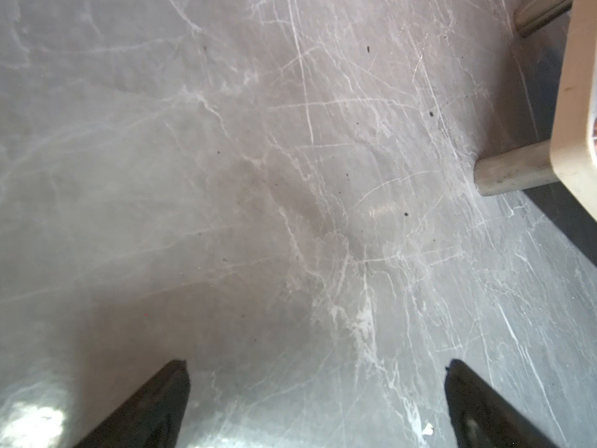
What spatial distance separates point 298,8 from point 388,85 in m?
0.064

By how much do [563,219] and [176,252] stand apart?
304 millimetres

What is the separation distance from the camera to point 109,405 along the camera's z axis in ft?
0.330

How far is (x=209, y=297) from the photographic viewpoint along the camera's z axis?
0.115 m

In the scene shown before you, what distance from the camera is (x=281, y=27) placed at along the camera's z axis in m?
0.139

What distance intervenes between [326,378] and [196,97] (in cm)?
13.1

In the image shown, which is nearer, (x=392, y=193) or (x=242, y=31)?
(x=242, y=31)

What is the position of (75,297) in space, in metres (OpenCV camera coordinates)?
(-0.074, 0.023, 0.100)

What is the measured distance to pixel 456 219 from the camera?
176 millimetres

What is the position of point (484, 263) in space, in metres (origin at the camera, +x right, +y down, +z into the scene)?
(0.127, 0.025, 0.182)

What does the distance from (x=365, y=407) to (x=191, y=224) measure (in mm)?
116

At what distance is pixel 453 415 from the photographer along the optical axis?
8.9 cm

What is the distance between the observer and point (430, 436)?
5.96 inches

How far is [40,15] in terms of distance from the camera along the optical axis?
0.103 metres

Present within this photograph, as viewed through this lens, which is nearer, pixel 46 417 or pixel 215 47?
pixel 46 417

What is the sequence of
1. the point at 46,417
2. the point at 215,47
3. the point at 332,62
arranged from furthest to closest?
1. the point at 332,62
2. the point at 215,47
3. the point at 46,417

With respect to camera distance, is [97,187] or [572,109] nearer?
[97,187]

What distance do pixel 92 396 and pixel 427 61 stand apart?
23.4 cm

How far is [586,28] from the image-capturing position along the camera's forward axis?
0.147 metres

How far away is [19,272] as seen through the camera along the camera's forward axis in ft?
0.311

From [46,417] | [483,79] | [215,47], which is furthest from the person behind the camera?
[483,79]

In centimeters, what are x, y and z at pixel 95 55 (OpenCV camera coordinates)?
(-7.5, -5.9, 10.8)

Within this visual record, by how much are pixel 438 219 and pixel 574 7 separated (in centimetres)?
15.2
